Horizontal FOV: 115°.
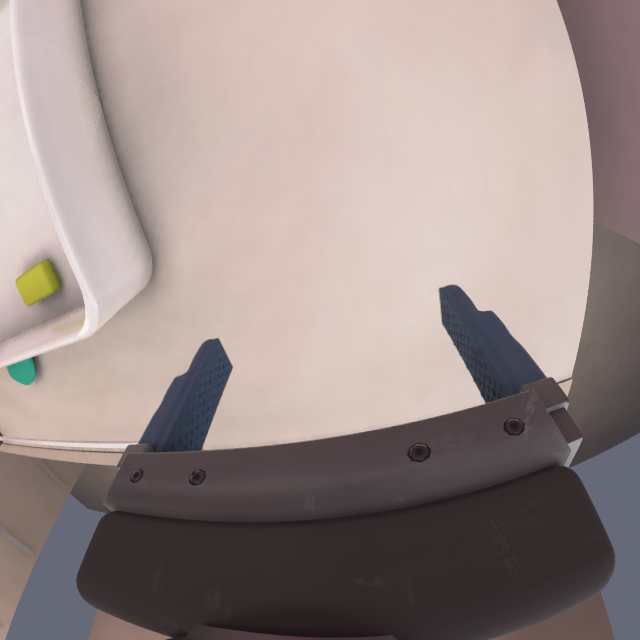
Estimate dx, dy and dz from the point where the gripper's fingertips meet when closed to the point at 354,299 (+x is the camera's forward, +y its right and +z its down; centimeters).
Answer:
(23.3, 3.8, -3.0)

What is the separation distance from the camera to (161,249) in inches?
14.24

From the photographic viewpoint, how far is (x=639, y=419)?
161.4 cm

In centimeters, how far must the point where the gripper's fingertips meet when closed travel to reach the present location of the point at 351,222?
22.1

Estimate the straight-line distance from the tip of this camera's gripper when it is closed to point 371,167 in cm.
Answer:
23.5

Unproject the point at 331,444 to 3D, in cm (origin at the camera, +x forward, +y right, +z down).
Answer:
(6.6, 0.2, 2.7)

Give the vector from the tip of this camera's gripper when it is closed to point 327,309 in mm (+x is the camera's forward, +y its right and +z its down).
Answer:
(241, 5, -18)

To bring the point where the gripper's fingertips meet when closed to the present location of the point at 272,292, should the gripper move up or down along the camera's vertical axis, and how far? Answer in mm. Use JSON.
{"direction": "up", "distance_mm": 39}

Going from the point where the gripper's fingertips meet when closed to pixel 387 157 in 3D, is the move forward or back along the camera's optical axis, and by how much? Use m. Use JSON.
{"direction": "forward", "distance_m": 0.149}

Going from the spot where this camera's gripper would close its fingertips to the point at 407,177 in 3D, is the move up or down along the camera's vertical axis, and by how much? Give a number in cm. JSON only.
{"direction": "up", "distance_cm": 16.0}

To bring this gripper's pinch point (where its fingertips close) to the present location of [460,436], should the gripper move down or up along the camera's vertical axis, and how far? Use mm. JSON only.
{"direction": "down", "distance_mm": 19}

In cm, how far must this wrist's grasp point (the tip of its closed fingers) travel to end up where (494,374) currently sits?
8.4

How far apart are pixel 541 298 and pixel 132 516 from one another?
0.484 metres

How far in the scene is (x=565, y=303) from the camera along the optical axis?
14.77 inches

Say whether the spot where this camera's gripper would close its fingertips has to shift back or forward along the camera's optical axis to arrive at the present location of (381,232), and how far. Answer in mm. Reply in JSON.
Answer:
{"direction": "forward", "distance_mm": 191}

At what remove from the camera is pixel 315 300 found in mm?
390

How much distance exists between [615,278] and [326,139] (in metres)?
1.645

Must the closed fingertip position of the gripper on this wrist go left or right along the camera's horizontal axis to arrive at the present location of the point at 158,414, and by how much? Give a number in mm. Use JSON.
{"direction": "left", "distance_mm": 68}

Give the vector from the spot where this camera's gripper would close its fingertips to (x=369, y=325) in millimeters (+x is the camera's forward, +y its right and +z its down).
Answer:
(251, 59, 2)

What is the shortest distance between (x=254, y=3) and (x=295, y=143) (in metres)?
0.181
